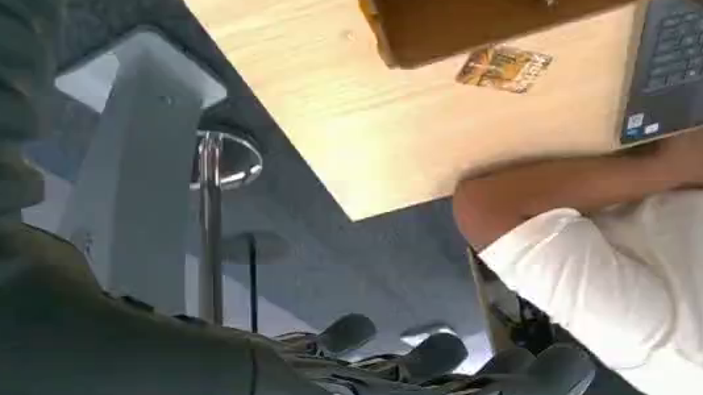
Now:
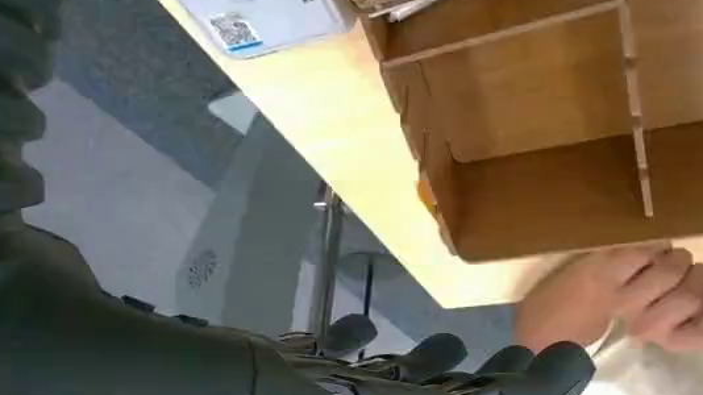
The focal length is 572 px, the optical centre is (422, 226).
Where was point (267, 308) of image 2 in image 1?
[158, 280]
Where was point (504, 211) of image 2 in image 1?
[432, 23]
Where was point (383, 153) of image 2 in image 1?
[297, 31]
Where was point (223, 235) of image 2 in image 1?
[97, 210]
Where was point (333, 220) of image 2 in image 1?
[210, 199]
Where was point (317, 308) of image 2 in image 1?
[208, 284]
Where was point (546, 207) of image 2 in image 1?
[467, 14]
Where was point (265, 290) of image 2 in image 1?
[153, 262]
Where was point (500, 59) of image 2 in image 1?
out of view
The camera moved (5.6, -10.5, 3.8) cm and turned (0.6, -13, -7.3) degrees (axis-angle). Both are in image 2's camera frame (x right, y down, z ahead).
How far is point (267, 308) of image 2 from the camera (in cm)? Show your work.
Same point in image 1: (158, 280)
Lens distortion: small
Corrected for the turn = (158, 280) rotated by (-0.6, 13, 7.3) degrees = (298, 258)
Shift in y = 258 - 308 = -50 px
Pixels from centre = 258 - 226 = 32 px
Depth = (focal length * move down - pixels from centre * move ahead) / shift = (572 * (-10.5) - 32 * 3.8) / (-50) = (-6006 - 121.6) / (-50) = -6127.6 / (-50) = 122.6 cm
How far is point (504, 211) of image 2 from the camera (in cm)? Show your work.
Same point in image 1: (432, 23)
Lens distortion: small
Corrected for the turn = (432, 23) rotated by (-0.6, 13, 7.3) degrees = (591, 34)
Shift in y = 34 - 211 = -177 px
Pixels from centre = 34 - 226 = -192 px
Depth = (focal length * move down - pixels from centre * move ahead) / shift = (572 * (-10.5) - (-192) * 3.8) / (-177) = (-6006 - (-729.6)) / (-177) = -5276.4 / (-177) = 29.8 cm
